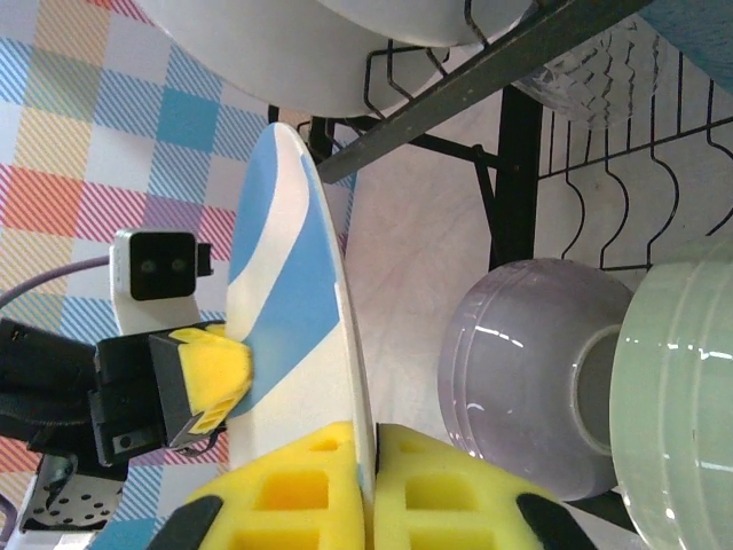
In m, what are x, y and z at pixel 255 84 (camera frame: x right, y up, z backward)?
(-0.045, 0.082, -0.191)

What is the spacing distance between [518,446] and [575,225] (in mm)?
208

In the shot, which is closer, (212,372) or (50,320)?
(212,372)

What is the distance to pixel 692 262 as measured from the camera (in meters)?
0.181

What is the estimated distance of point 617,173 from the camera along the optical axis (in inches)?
13.54

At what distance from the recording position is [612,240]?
33.9 centimetres

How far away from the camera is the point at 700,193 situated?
0.292 metres

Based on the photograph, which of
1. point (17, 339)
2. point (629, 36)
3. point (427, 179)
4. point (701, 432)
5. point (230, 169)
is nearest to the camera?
point (701, 432)

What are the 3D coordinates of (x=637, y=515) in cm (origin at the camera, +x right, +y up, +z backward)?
(10.9, -9.4, -17.6)

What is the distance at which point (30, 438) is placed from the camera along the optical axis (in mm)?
298

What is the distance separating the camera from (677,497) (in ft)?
0.521

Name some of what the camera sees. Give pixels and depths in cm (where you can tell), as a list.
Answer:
- textured glass [601,63]
- lavender bowl [526,366]: 23.9 cm
- plate [293,285]

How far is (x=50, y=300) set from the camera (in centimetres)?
65.8

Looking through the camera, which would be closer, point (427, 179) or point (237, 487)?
point (237, 487)

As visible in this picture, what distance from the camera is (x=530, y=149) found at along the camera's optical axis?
405 millimetres

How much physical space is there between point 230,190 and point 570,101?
0.577 m

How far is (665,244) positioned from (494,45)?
237 millimetres

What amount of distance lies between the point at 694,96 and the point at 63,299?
777 millimetres
